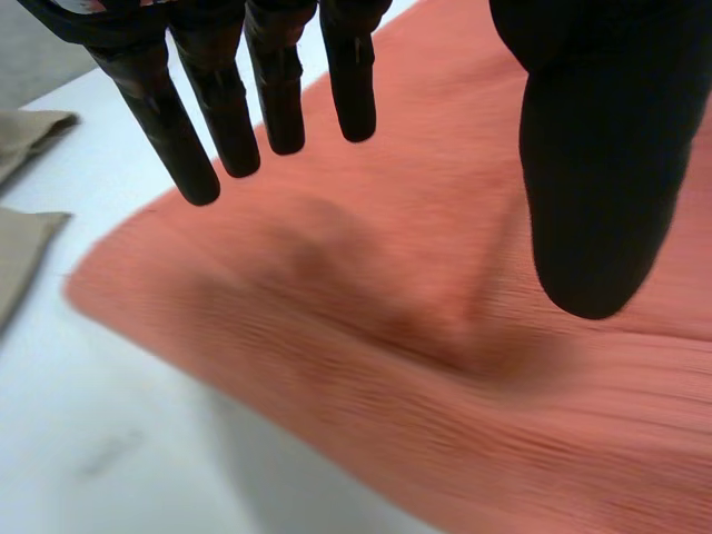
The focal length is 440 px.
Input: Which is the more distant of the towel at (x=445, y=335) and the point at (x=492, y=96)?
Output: point at (x=492, y=96)
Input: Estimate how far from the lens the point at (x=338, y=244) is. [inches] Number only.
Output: 8.8
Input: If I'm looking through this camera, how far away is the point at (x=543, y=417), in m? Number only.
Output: 0.141
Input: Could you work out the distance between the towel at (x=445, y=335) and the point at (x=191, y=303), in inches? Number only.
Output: 5.0
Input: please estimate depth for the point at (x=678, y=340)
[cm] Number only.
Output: 14.8
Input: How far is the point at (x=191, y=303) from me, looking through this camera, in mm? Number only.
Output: 220
